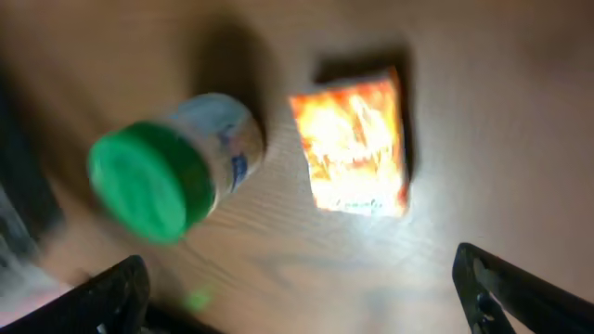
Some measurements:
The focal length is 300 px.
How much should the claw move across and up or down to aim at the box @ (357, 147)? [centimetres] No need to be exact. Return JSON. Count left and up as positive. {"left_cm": -3, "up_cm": 2}
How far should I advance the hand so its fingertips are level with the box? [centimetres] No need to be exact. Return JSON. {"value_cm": 7}
